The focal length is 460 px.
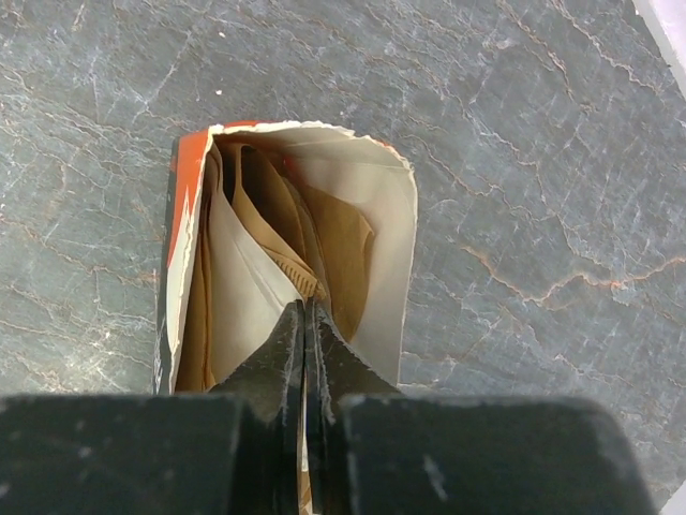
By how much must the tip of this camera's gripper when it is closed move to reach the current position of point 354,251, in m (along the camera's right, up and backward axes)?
(0.016, 0.019, -0.002)

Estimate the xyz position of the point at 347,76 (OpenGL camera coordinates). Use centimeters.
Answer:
(0.2, 9.3, -24.0)

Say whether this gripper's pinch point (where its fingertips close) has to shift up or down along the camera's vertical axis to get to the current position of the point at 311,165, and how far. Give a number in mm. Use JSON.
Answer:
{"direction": "up", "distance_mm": 51}

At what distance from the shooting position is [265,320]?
0.15 metres

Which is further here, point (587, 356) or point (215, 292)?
point (587, 356)

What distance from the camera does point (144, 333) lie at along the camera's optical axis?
0.758 ft

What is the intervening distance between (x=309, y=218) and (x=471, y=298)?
165 mm

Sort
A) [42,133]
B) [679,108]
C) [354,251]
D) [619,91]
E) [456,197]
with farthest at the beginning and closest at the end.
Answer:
1. [679,108]
2. [619,91]
3. [456,197]
4. [42,133]
5. [354,251]

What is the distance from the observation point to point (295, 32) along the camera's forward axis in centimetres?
22.6

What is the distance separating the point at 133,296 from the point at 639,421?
0.41 metres

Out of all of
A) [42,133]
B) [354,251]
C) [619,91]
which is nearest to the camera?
[354,251]

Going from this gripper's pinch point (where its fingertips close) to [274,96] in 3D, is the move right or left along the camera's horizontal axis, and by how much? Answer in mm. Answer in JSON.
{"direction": "left", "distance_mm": 22}

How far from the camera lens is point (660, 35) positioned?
31.1cm

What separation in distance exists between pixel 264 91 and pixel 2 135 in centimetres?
11.8

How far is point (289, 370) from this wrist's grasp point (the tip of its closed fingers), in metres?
0.06

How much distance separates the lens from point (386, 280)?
13.7 centimetres

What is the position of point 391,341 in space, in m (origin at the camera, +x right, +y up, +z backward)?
(0.014, -0.024, -0.134)

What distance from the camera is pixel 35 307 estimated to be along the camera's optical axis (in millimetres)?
209

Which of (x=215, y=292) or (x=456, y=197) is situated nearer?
(x=215, y=292)

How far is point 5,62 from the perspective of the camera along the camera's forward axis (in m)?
0.18

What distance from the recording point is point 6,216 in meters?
0.20

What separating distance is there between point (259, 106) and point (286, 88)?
0.054 ft

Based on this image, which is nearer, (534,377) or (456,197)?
(456,197)

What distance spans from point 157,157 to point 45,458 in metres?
0.21

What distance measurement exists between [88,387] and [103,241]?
7.7 centimetres

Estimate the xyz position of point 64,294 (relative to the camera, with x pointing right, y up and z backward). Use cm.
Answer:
(-13.4, -1.8, -21.3)

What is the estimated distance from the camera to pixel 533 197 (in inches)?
11.94
